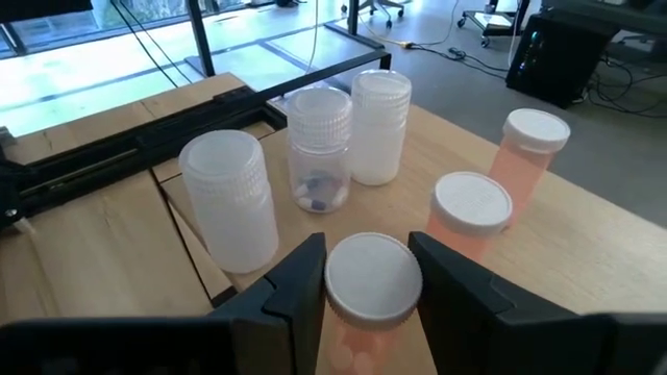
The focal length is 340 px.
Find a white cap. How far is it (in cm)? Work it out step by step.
Position in the image: (371, 270)
Edge pixels: (373, 233), (373, 328)
Span in the image = 328 - 233 = 95 px
True span ≈ 2.6 cm
Depth = focal length * true span / span in the image = 340 * 2.6 / 95 = 9.3 cm
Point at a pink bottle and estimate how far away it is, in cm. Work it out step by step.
Position in the image: (471, 201)
Edge pixels: (433, 193), (501, 229)
Span in the image = sqrt((501 - 433)^2 + (229 - 193)^2) = 77 px
True span ≈ 2.5 cm
Depth = focal length * true span / span in the image = 340 * 2.5 / 77 = 11.0 cm
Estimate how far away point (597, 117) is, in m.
2.183
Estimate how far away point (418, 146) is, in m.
0.243
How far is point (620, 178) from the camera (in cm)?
174.9
